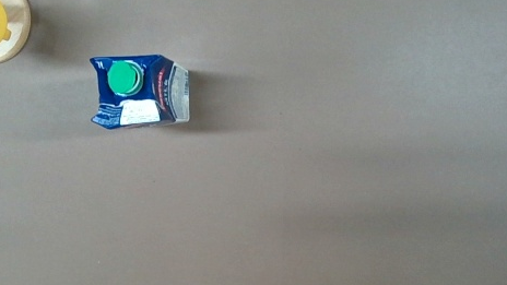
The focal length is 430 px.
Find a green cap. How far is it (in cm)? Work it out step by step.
Location: (124, 73)
Endpoints: (108, 78), (142, 78)
Size in pixels = 142 − 108 = 34 px
True size ≈ 3.2 cm
Distance from the camera = focal length × true size ÷ size in pixels = 430 × 3.2 ÷ 34 = 40.5 cm
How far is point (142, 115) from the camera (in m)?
0.405
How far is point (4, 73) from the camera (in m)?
0.600
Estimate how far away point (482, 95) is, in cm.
58.4
